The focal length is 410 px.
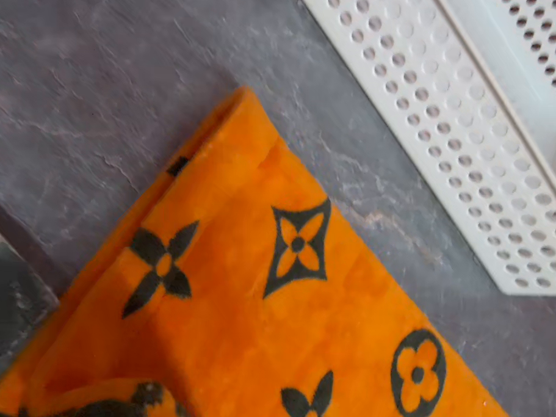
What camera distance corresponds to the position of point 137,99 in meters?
0.23

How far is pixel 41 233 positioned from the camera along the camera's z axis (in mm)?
182

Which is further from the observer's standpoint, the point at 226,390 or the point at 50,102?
the point at 226,390

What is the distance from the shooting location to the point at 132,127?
0.22m

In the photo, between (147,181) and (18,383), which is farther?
(147,181)

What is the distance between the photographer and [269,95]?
0.29m

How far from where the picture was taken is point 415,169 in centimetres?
37.4

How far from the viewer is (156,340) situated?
0.20 metres

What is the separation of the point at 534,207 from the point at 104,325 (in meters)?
0.31

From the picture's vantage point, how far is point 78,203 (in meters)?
0.20

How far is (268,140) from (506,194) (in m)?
0.20

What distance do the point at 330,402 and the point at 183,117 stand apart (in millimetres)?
185

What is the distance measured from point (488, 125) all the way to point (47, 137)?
28.5 centimetres

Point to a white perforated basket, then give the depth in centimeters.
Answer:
(431, 105), 32.7 centimeters

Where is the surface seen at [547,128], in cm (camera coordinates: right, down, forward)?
(28.6, -8.2, 52.9)

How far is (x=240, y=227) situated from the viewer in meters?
0.24

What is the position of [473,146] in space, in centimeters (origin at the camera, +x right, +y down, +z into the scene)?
(13.5, -4.2, 33.2)

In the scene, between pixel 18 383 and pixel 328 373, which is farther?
pixel 328 373

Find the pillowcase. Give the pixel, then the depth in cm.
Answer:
(273, 332), 24.3 cm
